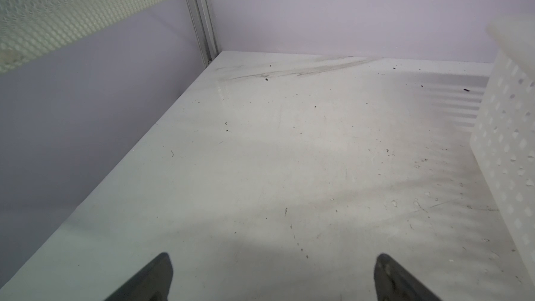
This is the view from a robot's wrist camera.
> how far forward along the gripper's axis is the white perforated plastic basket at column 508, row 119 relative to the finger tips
8.3 centimeters
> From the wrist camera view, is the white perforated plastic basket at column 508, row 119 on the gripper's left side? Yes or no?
No
